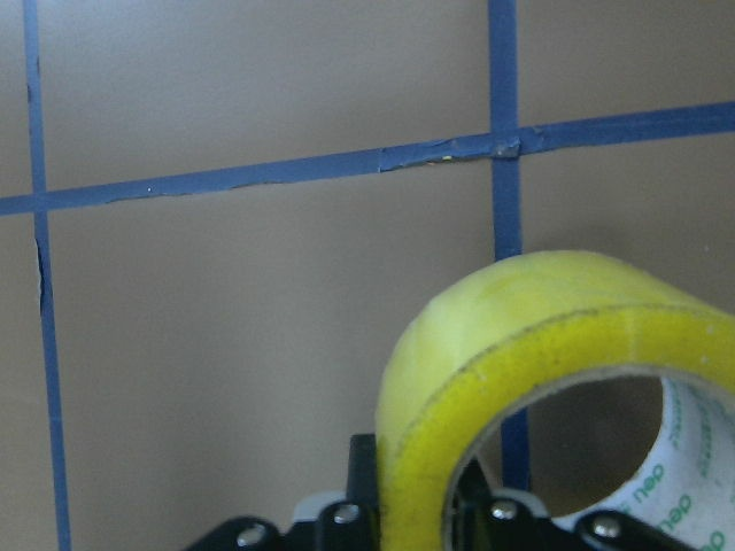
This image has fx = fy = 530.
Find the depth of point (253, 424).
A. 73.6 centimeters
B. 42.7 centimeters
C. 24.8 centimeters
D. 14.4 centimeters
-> C. 24.8 centimeters
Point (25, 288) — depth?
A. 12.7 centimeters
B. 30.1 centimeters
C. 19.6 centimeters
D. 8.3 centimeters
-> B. 30.1 centimeters
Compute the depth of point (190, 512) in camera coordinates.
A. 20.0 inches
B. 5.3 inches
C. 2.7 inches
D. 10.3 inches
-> D. 10.3 inches
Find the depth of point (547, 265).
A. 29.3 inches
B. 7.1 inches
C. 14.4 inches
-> B. 7.1 inches
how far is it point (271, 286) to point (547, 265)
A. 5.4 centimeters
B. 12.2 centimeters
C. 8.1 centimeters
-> B. 12.2 centimeters
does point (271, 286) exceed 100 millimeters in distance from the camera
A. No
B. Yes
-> B. Yes
